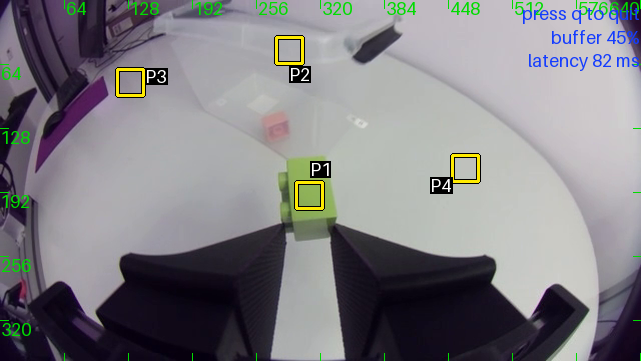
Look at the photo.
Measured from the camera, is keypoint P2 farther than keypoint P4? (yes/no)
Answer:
no
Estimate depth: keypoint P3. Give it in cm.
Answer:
From where the picture was taken, keypoint P3 is about 43.9 centimetres away.
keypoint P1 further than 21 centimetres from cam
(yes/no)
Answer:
no
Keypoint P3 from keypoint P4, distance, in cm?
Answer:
Measured point to point, keypoint P3 and keypoint P4 are 77.1 centimetres apart.
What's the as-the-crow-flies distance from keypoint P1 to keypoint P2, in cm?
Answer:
The Euclidean distance from keypoint P1 to keypoint P2 measures 8.9 centimetres.
